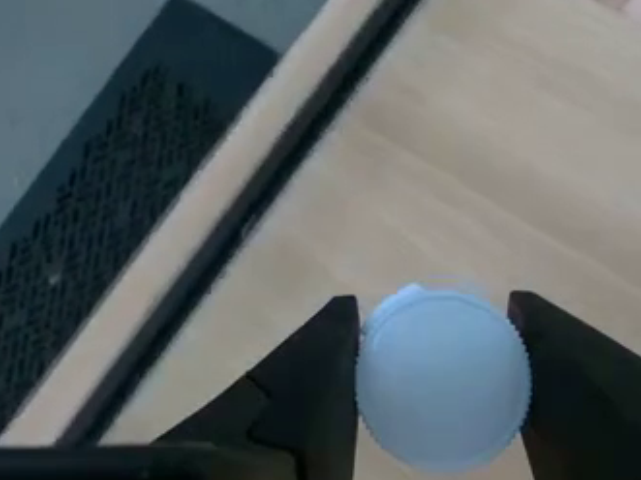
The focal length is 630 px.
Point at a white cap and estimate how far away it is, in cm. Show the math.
Position in the image: (440, 357)
Edges: (425, 469), (460, 295)
Size in the image = sqrt((460 - 425)**2 + (469 - 295)**2) = 177 px
Real size ~ 2.6 cm
Distance from the camera = focal length * real size / size in the image = 630 * 2.6 / 177 = 9.3 cm
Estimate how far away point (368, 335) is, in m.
0.095
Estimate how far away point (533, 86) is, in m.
0.175
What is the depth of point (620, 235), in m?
0.163
